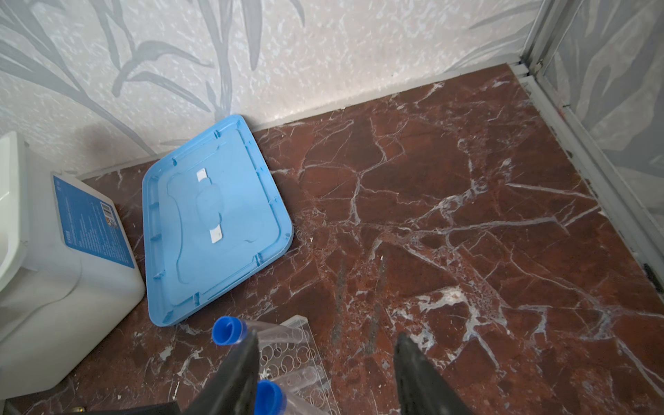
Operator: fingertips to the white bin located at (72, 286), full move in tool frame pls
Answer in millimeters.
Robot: left: 302 millimeters, then down: 118 millimeters, then forward: 156 millimeters
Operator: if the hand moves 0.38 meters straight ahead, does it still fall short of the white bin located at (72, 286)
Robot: nope
